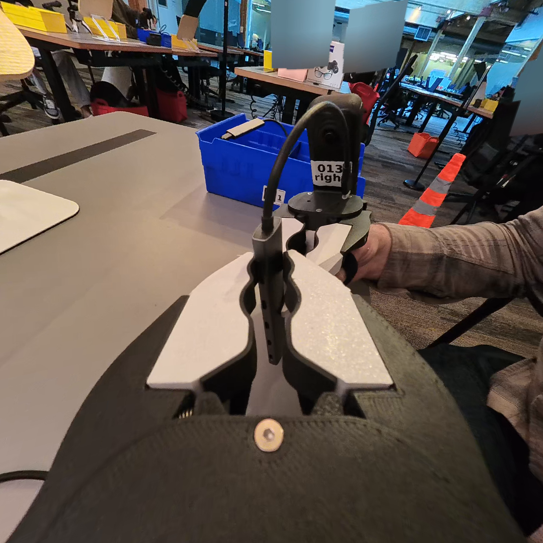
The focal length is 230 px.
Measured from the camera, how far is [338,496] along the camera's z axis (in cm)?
4.1

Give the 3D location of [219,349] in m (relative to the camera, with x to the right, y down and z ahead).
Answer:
(-0.016, 0.024, 0.071)

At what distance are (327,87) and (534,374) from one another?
175.3cm

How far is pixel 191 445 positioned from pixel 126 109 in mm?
3000

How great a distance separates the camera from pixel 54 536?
3.7 centimetres

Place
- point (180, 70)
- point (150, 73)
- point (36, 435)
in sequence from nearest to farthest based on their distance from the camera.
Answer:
1. point (36, 435)
2. point (150, 73)
3. point (180, 70)

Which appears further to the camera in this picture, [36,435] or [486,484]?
[36,435]

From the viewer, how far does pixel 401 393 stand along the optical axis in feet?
0.197

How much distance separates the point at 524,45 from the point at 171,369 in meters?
8.173

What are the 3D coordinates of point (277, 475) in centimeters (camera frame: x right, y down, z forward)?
(0.1, 3.8, 4.3)

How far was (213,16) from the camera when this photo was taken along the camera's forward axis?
16.007ft

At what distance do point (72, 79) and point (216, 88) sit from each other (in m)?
2.846

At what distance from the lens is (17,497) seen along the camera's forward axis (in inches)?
5.61

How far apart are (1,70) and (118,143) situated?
0.313 metres

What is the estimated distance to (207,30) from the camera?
4.902 m

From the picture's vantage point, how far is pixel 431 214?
1.211 m

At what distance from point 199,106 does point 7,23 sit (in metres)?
4.288

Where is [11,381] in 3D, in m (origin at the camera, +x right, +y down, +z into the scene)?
(-0.208, 0.088, 0.185)

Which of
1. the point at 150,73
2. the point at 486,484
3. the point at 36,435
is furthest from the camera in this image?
the point at 150,73

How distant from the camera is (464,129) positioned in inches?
192.89

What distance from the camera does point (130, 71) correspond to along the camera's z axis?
267.5 centimetres

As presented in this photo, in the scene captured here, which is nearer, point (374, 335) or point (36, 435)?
point (374, 335)

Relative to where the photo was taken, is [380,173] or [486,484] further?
[380,173]
